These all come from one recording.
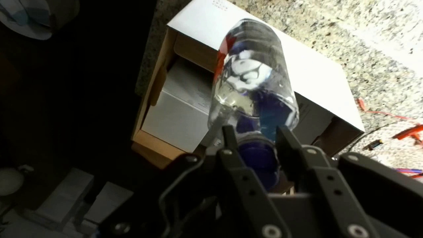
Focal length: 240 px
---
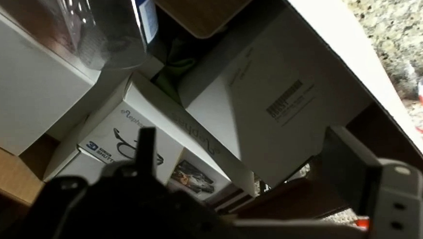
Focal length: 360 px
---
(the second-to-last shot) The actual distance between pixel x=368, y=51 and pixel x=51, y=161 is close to 2688 millimetres.
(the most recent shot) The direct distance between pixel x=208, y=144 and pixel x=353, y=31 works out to 190 millimetres.
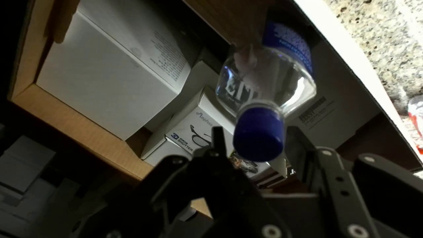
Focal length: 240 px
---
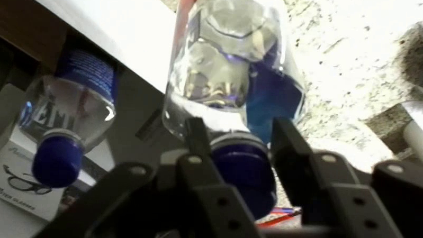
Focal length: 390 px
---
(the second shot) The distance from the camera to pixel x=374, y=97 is 240 millimetres.
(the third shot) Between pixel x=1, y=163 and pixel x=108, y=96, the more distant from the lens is pixel x=1, y=163.
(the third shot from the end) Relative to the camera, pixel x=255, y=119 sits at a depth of 336 millimetres.
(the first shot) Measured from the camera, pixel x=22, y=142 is 2165 millimetres away.
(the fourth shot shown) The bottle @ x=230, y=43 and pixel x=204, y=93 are 28 millimetres apart.
